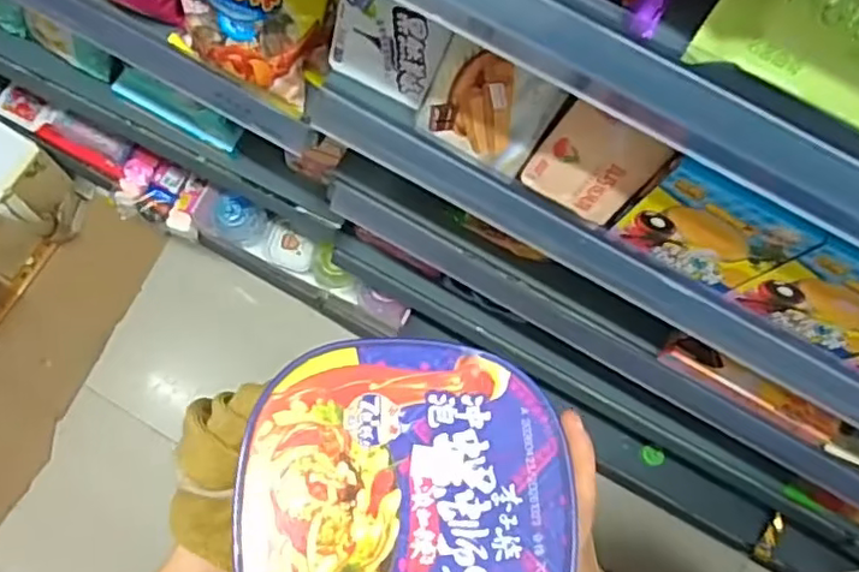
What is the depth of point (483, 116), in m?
0.564
